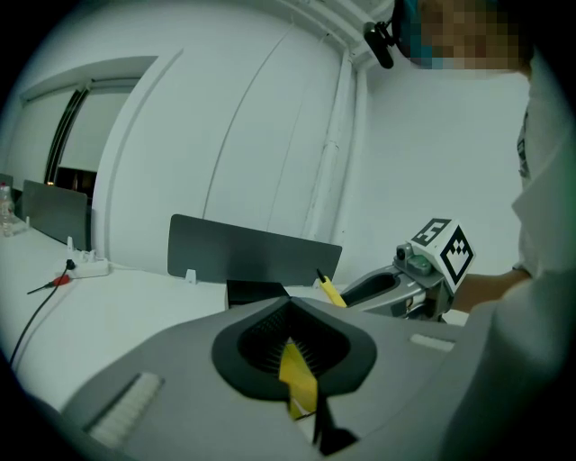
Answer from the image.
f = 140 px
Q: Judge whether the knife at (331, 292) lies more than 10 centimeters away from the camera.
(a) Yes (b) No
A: (a)
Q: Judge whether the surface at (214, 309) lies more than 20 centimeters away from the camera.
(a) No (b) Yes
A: (b)
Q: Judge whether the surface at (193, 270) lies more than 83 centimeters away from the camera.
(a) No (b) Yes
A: (a)
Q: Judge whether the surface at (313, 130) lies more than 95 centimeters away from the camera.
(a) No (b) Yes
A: (a)
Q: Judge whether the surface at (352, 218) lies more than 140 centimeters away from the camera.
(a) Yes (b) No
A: (b)
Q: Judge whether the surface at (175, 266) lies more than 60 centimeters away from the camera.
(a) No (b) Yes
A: (a)
